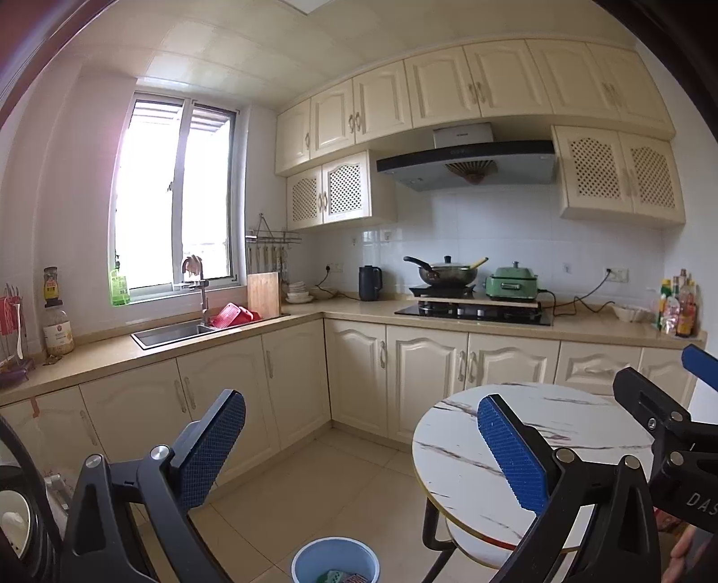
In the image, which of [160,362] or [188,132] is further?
[188,132]

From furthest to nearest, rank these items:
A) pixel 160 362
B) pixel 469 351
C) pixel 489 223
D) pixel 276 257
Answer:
pixel 276 257
pixel 489 223
pixel 469 351
pixel 160 362

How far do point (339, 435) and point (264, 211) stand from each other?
1504mm

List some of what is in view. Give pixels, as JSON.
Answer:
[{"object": "table", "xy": [453, 453]}]

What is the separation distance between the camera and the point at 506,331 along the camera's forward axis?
1.00m

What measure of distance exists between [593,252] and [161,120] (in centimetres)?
269.1

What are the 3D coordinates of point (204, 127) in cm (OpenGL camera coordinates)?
(-107.9, 129.1, -142.0)

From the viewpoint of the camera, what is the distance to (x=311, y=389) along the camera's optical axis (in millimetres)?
1513

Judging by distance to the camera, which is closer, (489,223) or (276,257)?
(489,223)

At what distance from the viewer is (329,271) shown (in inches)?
81.40

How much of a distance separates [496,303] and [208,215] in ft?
5.67

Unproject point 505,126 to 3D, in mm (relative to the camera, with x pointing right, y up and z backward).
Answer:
(682, 897, -1008)

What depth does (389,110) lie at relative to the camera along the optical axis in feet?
4.02

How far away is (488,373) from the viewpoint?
1066mm

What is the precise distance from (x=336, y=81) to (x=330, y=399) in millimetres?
1990

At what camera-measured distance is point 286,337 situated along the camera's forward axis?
135.5cm

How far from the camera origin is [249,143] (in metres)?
1.59

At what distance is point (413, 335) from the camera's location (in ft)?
4.02
